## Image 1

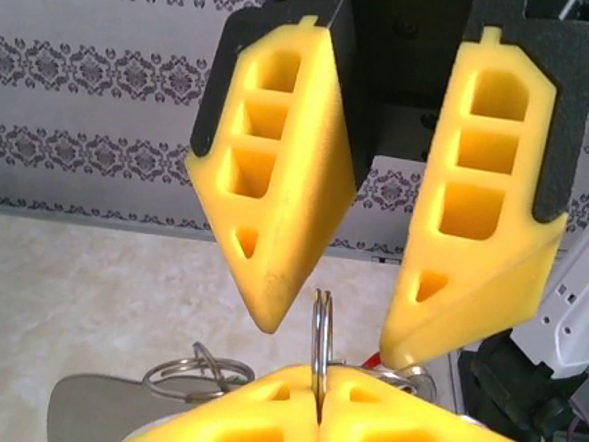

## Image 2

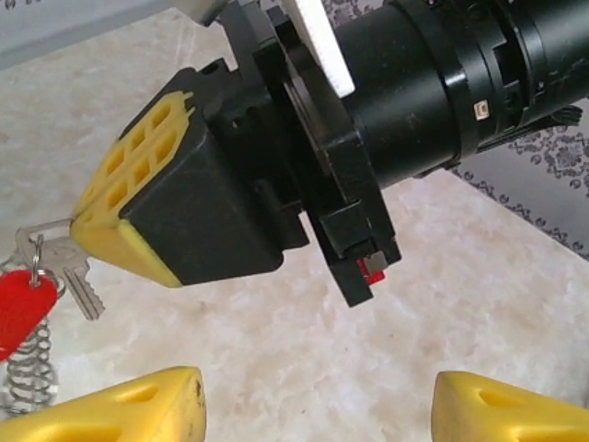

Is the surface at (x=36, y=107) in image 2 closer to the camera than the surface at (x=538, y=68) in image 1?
no
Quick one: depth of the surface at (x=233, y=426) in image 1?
around 74 mm
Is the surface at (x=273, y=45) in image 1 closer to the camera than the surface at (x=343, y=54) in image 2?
yes
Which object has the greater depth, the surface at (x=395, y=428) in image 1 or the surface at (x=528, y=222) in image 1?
the surface at (x=528, y=222) in image 1
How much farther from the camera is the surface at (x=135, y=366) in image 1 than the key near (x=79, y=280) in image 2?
406 mm
